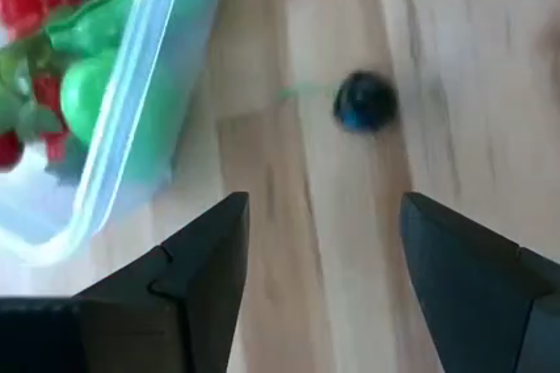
**Estimate depth: the small dark berry @ (366,101). Give it in cm. A rough figure will do. Spell it out.**
Seventeen centimetres.

**Tell me if the small dark berry @ (366,101) would slide into a 6 centimetres opening without touching the sides. True or false?**
True.

